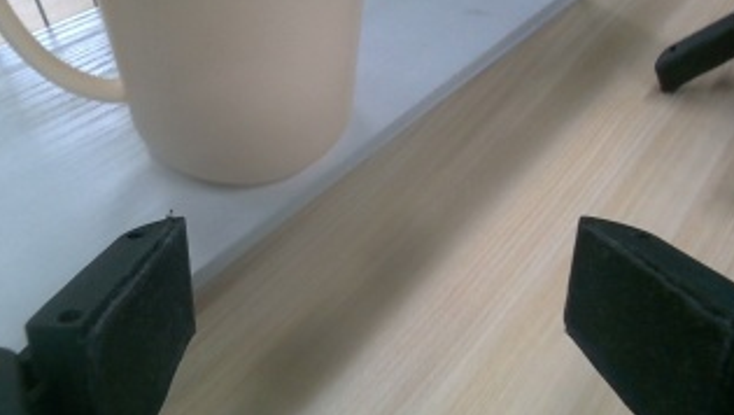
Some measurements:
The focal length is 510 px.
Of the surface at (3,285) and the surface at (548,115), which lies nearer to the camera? the surface at (3,285)
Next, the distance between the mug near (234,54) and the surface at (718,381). approximately 12.6 cm
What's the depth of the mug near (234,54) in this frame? approximately 13.9 cm
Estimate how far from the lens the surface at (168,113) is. approximately 15.6 cm
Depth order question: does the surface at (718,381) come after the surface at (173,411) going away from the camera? no
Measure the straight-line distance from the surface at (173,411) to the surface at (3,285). approximately 6.6 cm
